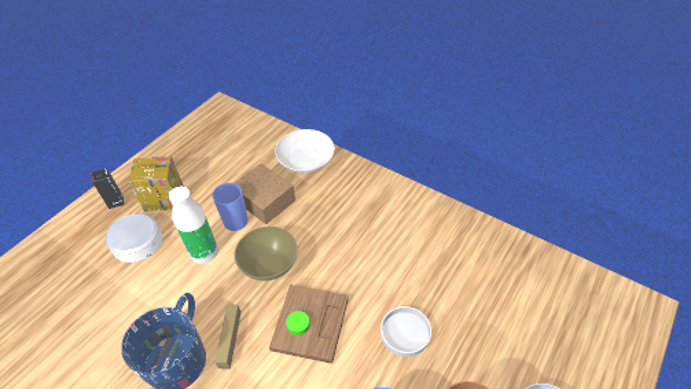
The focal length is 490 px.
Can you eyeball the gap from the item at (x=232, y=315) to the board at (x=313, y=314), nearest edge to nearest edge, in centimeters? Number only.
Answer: 5
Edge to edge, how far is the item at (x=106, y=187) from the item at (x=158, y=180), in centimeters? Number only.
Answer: 4
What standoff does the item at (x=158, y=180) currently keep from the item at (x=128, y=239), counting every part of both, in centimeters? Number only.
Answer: 3
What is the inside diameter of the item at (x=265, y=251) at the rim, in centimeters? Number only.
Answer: 10
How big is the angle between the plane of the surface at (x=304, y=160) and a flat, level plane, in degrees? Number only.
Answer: 0
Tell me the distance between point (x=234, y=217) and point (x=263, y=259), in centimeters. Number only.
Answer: 9
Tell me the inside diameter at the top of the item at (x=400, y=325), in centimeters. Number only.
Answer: 7
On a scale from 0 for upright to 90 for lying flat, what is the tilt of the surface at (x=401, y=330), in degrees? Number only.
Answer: 90
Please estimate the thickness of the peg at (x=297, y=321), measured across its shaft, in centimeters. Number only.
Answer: 3
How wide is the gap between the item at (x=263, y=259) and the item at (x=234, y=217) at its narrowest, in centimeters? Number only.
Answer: 5
